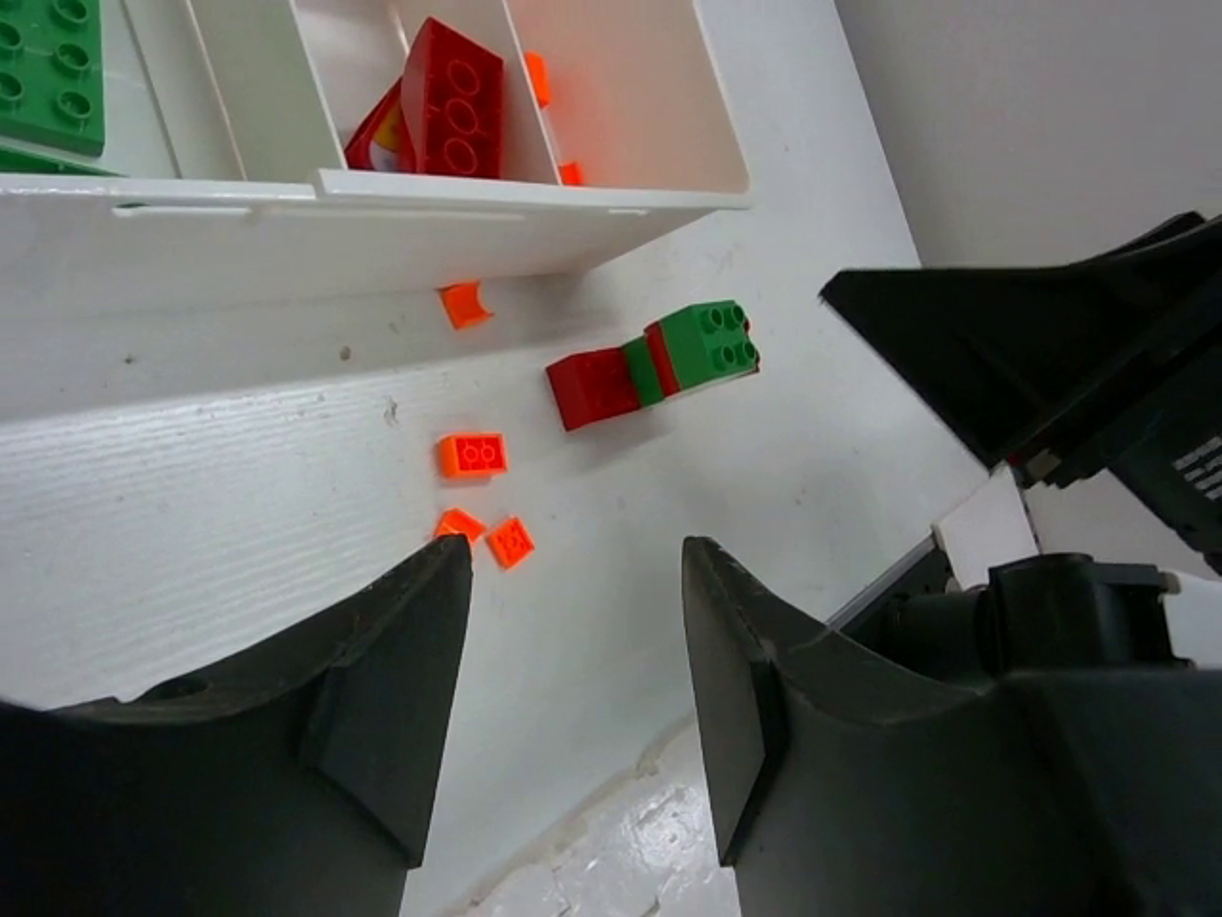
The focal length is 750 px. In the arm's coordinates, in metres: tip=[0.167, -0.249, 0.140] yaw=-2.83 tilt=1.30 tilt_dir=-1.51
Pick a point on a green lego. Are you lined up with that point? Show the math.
Green lego: at (48, 37)
Spot straight below the gripper: (321, 617)
Offset right in the image ≈ -0.107 m
Offset up in the image ≈ 0.158 m
Image right, in the arm's axes = (cos(yaw), sin(yaw)) = (cos(-2.83), sin(-2.83)) = (-0.952, -0.307)
Image up, in the arm's axes = (-sin(yaw), cos(yaw)) = (0.307, -0.952)
Move = offset right × image right + offset up × image up = -0.107 × (-0.952, -0.307) + 0.158 × (0.307, -0.952) = (0.150, -0.118) m
New position = tip + move = (0.167, -0.249) + (0.150, -0.118) = (0.317, -0.367) m
Length of the move = √(0.150² + (-0.118)²) = 0.191 m
Lined up (within 0.02 m)? 0.191 ≥ 0.02, so no
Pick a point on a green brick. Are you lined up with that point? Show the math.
Green brick: at (711, 348)
Spot straight below the gripper: (321, 617)
Offset right in the image ≈ 0.117 m
Offset up in the image ≈ 0.109 m
Image right, in the arm's axes = (cos(yaw), sin(yaw)) = (cos(-2.83), sin(-2.83)) = (-0.952, -0.307)
Image up, in the arm's axes = (-sin(yaw), cos(yaw)) = (0.307, -0.952)
Move = offset right × image right + offset up × image up = 0.117 × (-0.952, -0.307) + 0.109 × (0.307, -0.952) = (-0.078, -0.140) m
New position = tip + move = (0.167, -0.249) + (-0.078, -0.140) = (0.089, -0.389) m
Length of the move = √((-0.078)² + (-0.140)²) = 0.160 m
Lined up (within 0.02 m)? 0.160 ≥ 0.02, so no
